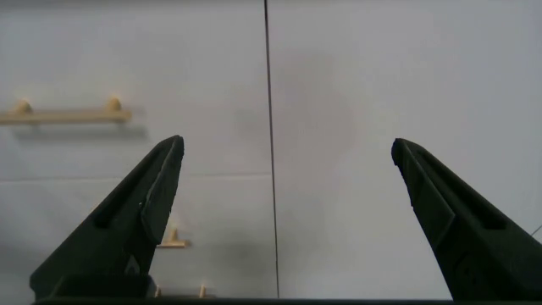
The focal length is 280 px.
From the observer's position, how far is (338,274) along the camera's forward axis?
63.2cm

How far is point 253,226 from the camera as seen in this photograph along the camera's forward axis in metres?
0.482

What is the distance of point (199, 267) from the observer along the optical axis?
596 millimetres

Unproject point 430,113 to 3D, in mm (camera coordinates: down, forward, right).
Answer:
(-45, 316, 184)

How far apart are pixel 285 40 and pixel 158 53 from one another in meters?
0.120

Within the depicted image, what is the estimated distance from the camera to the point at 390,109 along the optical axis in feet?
1.024

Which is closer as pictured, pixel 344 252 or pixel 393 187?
pixel 393 187

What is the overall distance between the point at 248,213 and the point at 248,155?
0.136m

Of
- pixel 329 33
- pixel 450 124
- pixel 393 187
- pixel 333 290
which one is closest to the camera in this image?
pixel 329 33

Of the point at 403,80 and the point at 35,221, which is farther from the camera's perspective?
the point at 35,221

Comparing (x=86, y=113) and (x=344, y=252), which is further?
(x=344, y=252)

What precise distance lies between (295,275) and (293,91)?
1.593ft

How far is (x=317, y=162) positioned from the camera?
37.1cm

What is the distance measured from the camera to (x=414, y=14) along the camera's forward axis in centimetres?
24.1

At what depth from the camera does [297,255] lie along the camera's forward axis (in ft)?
1.829

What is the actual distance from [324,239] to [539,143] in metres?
0.341

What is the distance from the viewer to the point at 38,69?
0.871ft

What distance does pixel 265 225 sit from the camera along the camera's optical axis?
0.480 meters

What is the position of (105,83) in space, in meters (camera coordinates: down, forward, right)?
(-0.070, 0.279, -0.167)

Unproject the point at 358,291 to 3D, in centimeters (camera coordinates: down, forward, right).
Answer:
(35.9, 70.6, 22.7)

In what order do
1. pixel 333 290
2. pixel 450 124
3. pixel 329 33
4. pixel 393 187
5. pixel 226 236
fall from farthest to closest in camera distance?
pixel 333 290 → pixel 226 236 → pixel 393 187 → pixel 450 124 → pixel 329 33

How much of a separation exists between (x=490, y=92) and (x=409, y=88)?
0.093m

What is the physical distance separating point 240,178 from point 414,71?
24.8 centimetres
